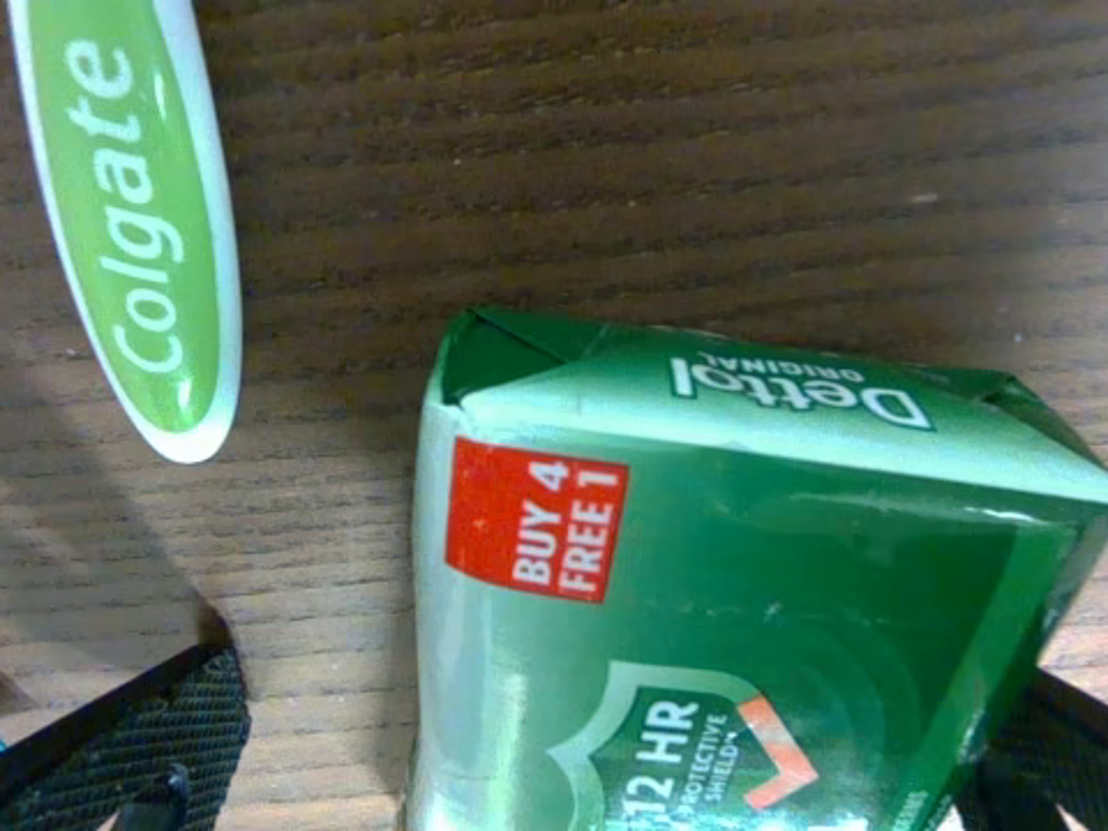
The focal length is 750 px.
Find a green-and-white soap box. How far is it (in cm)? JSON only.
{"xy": [755, 603], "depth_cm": 5.6}
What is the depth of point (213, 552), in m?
0.09
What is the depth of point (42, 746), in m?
0.07
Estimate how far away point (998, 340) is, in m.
0.08
